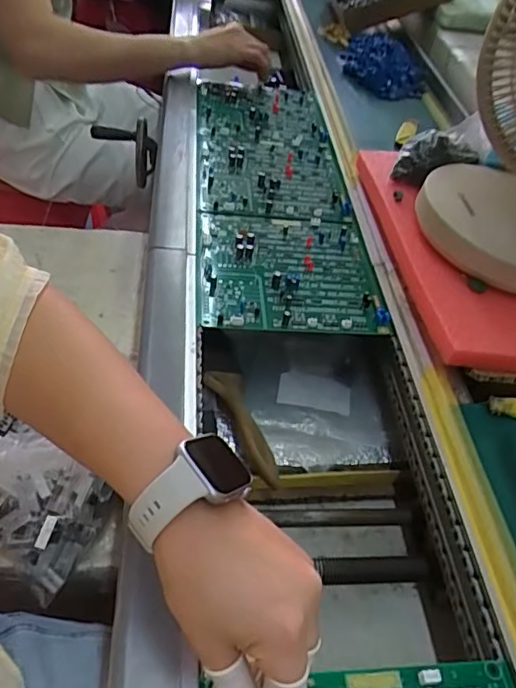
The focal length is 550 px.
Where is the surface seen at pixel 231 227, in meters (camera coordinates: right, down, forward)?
(-0.029, -0.126, 0.592)

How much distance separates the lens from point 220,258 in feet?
1.84

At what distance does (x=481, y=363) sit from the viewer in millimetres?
465

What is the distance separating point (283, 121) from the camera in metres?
0.77

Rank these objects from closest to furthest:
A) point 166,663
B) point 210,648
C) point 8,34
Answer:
point 210,648, point 166,663, point 8,34

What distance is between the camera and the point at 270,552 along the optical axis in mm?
269

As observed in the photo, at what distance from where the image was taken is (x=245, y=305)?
521mm

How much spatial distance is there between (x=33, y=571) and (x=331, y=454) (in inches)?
12.15

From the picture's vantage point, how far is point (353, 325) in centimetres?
52.1

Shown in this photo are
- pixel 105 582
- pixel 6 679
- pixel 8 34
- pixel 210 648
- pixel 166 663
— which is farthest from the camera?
pixel 8 34

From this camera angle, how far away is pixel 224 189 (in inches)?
25.47

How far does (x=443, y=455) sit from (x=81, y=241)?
0.64 metres

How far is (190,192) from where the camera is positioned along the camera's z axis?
0.61m

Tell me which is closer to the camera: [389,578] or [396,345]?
[389,578]

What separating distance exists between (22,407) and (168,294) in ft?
0.71

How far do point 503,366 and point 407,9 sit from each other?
2.751 ft

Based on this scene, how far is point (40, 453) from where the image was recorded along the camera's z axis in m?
0.49

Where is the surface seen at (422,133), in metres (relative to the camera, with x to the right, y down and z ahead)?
(0.189, -0.243, 0.633)

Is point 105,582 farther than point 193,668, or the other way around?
point 105,582

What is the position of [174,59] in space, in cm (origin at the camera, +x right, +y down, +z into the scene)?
(-11.7, -39.9, 77.1)

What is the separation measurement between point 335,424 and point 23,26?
0.66m

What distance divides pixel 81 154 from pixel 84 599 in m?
0.71

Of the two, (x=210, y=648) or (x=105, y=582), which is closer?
(x=210, y=648)
